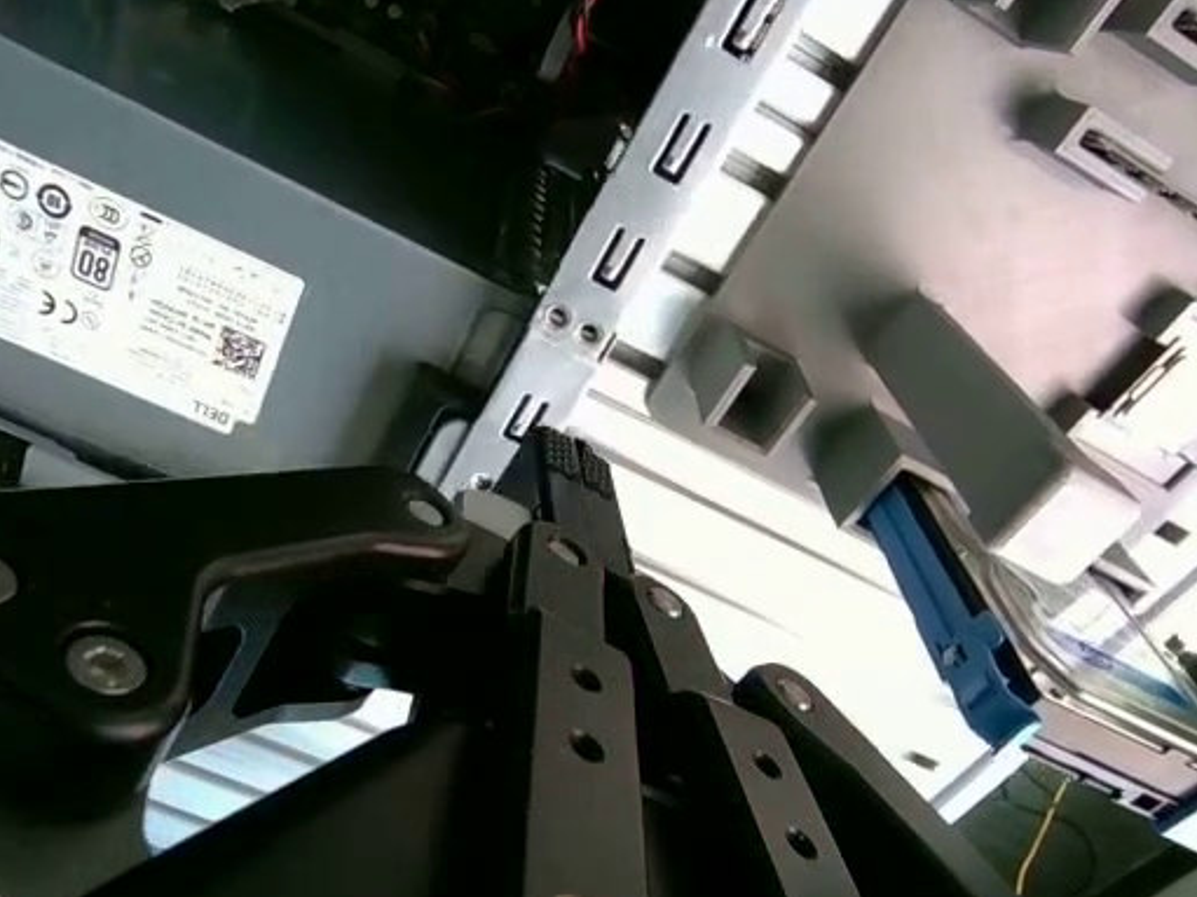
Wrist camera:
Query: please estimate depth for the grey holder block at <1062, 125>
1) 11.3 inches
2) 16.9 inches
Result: 1
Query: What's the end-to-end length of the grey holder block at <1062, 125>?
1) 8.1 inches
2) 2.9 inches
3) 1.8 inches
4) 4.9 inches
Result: 3
